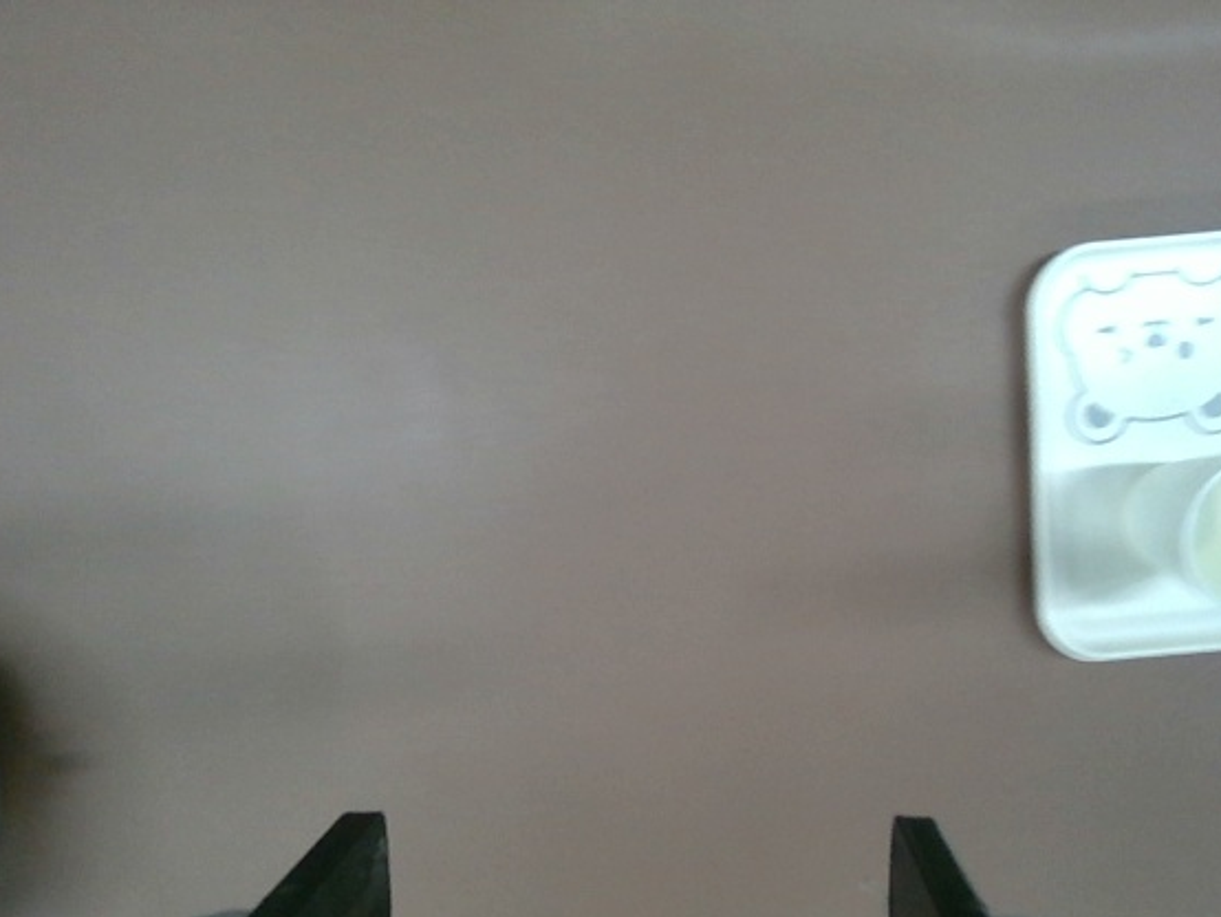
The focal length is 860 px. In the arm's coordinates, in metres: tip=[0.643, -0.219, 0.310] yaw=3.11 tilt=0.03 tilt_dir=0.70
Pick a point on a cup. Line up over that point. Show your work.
Cup: at (1186, 527)
Going straight down, the gripper lands at: (688, 588)
Offset right in the image ≈ 0.246 m
Offset up in the image ≈ 0.036 m
Image right, in the arm's axes = (cos(yaw), sin(yaw)) = (cos(3.11), sin(3.11)) = (-1.000, 0.032)
Image up, in the arm's axes = (-sin(yaw), cos(yaw)) = (-0.032, -1.000)
Move = offset right * image right + offset up * image up = 0.246 * (-1.000, 0.032) + 0.036 * (-0.032, -1.000) = (-0.247, -0.028) m
Target = tip + move = (0.643, -0.219) + (-0.247, -0.028) = (0.396, -0.247) m
Length of the move = sqrt((-0.247)^2 + (-0.028)^2) = 0.249 m
Lined up before the move (within 0.02 m)? 0.249 >= 0.02, so no
